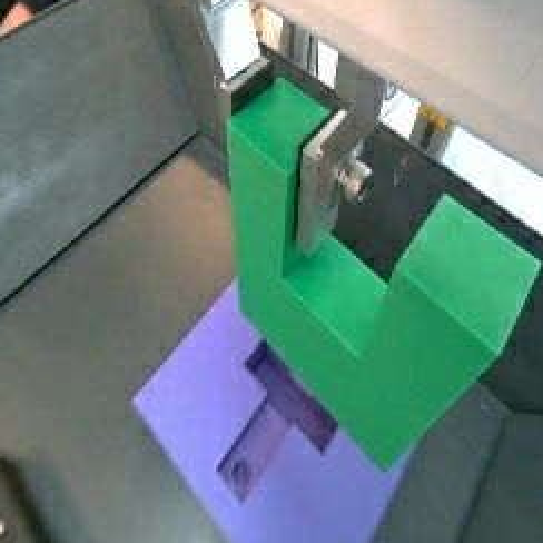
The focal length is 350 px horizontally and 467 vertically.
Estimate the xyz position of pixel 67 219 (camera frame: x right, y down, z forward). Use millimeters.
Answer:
(-288, -56, 481)

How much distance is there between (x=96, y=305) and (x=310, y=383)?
1.202 ft

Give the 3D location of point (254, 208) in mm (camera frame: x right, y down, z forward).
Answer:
(-7, -19, 137)

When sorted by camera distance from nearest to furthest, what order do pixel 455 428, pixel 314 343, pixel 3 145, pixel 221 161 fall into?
1. pixel 314 343
2. pixel 455 428
3. pixel 3 145
4. pixel 221 161

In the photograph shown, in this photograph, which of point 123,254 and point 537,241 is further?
point 123,254

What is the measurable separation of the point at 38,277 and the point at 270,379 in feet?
1.10

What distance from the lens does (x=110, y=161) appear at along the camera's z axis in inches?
20.13

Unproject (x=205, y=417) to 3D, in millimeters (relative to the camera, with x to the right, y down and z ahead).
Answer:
(-65, 108, 340)

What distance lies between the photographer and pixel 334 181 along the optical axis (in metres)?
0.11

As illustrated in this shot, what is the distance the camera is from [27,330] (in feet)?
1.41

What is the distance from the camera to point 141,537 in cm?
34.0

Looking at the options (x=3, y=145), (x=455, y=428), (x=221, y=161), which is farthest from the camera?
(x=221, y=161)

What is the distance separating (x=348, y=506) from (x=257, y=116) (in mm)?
283

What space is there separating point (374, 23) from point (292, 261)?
0.287 feet

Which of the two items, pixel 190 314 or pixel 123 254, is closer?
pixel 190 314

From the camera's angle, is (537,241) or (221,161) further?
(221,161)

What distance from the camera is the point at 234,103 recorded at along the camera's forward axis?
0.413 feet

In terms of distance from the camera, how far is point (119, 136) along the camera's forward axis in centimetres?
51.7

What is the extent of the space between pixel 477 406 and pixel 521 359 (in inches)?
2.71

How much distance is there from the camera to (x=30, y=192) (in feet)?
1.49

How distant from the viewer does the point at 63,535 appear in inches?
13.27

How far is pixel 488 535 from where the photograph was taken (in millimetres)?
334

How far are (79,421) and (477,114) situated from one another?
437 mm
